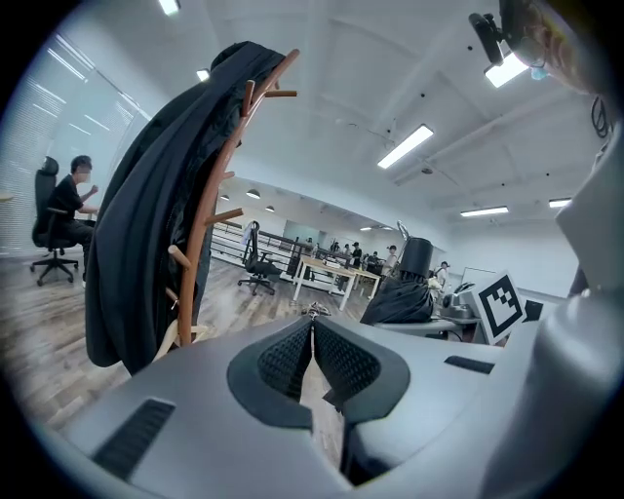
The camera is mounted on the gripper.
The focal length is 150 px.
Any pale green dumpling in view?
no
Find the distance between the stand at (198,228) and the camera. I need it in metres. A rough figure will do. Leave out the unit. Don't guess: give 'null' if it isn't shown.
0.3
